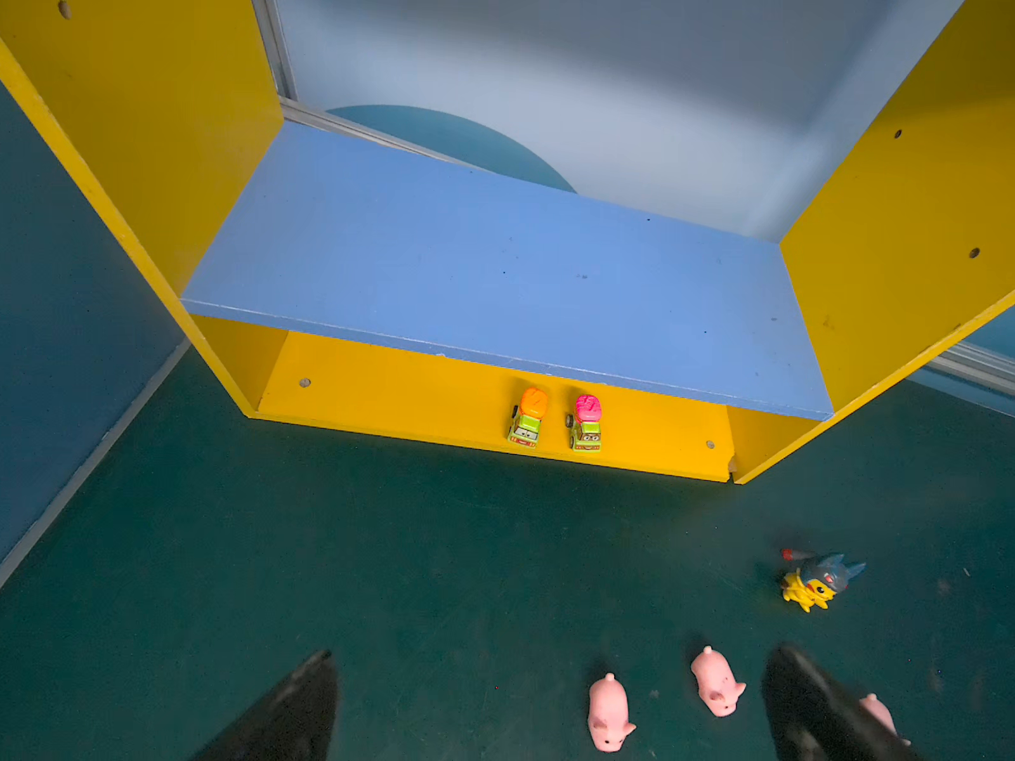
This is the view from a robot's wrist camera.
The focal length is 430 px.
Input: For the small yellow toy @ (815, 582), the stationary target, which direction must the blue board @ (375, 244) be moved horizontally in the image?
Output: Right
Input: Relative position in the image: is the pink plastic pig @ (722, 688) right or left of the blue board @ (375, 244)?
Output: Right
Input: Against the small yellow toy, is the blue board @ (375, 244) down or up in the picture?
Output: Up
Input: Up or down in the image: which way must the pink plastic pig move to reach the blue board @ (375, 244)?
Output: Up
